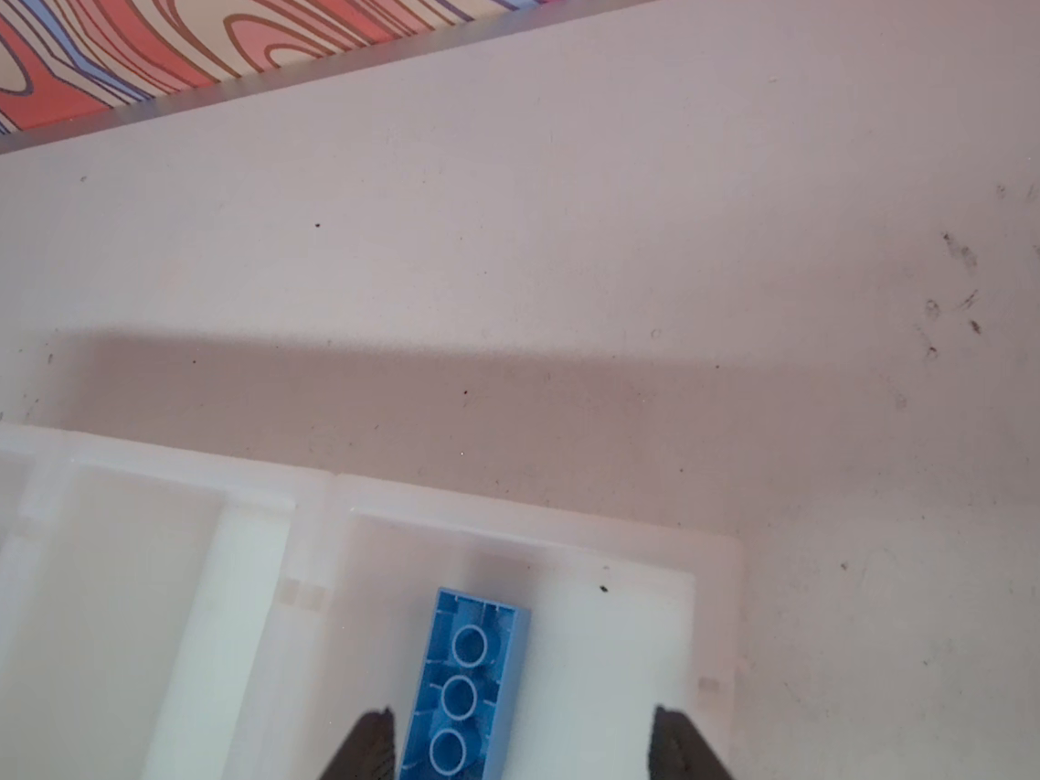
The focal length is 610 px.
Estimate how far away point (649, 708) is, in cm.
21.3
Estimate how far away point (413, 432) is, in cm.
28.1
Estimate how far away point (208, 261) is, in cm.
35.8
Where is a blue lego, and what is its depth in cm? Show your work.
Location: (459, 731)
Endpoints: (417, 695), (512, 716)
Apparent span = sqrt((512 - 417)^2 + (716 - 695)^2) = 97 px
Real span ≈ 3.4 cm
Distance from the camera = focal length * real span / apparent span = 610 * 3.4 / 97 = 21.4 cm
